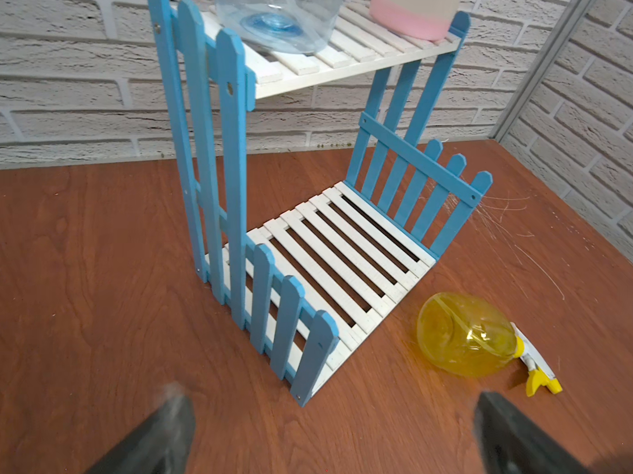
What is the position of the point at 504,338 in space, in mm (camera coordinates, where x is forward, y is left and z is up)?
(335, -217, -109)

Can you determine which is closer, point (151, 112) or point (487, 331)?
point (487, 331)

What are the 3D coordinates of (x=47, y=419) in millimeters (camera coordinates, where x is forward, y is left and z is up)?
(295, 243, -155)

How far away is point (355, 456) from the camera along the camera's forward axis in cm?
31.0

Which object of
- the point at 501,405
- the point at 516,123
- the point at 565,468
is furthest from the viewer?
the point at 516,123

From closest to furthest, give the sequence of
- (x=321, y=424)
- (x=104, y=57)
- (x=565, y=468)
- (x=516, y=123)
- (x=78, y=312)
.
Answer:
(x=565, y=468), (x=321, y=424), (x=78, y=312), (x=104, y=57), (x=516, y=123)

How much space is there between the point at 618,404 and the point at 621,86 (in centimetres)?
59.8

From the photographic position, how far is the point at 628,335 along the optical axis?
1.527ft

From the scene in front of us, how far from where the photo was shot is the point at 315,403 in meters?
0.33

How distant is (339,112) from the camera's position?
2.088 feet

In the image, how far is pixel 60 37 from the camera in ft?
1.36

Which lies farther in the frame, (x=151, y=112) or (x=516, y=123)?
(x=516, y=123)

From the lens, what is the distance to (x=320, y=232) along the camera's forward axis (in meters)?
0.47

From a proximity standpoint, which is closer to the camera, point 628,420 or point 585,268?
point 628,420

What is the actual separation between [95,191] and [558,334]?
727mm

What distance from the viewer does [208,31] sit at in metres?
0.20

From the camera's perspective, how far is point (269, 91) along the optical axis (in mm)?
186

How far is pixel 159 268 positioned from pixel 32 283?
0.417 ft

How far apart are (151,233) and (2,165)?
0.27 metres

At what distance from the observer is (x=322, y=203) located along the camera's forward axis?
0.51 metres

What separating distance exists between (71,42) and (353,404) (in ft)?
1.84

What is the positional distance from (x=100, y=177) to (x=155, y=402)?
34.1cm

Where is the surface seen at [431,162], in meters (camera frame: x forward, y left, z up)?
(0.413, -0.162, 0.098)
